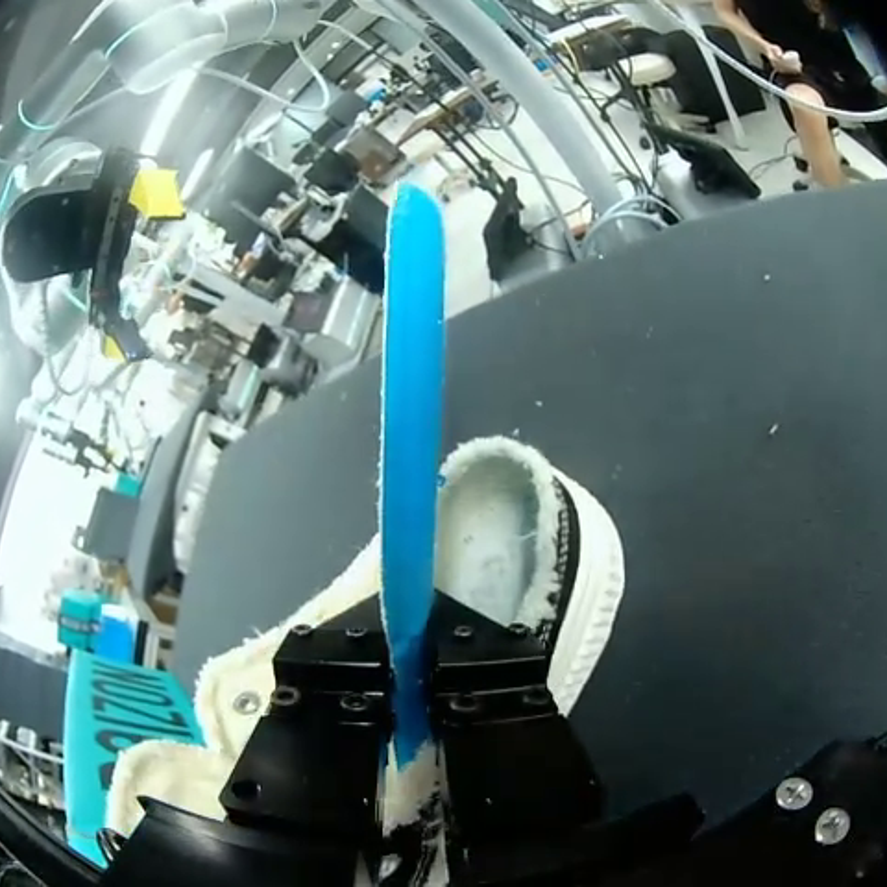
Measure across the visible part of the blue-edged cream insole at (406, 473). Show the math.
Real size ≈ 1.0 cm
Edges: (382, 473), (437, 474)
Apparent size = √((437 − 382)² + (474 − 473)²) = 55 px
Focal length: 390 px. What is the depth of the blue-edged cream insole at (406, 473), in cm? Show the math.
Depth = focal length × real size ÷ apparent size = 390 × 1.0 ÷ 55 = 7.1 cm
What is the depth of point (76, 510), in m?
2.992
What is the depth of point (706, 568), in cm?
10.0
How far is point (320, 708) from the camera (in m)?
0.064
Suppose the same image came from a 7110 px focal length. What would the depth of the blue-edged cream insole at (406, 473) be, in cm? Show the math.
Depth = focal length × real size ÷ apparent size = 7110 × 1.0 ÷ 55 = 129.3 cm
